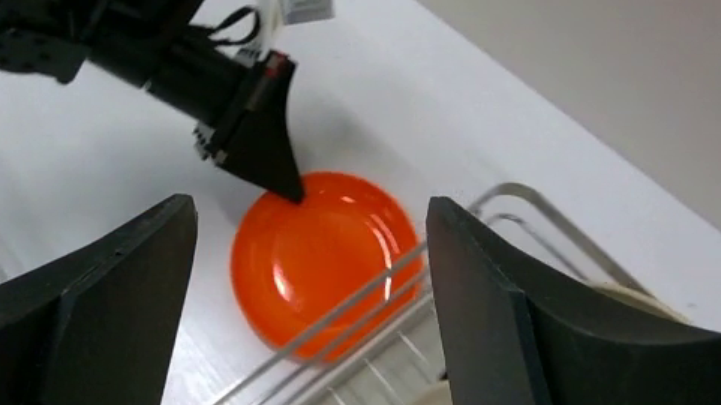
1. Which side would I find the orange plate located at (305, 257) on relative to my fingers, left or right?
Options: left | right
left
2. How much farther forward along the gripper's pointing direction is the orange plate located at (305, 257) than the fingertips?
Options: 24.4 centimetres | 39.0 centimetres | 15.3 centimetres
15.3 centimetres
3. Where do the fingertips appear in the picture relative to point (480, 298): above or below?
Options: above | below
above
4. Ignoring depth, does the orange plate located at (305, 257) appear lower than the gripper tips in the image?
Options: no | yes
yes
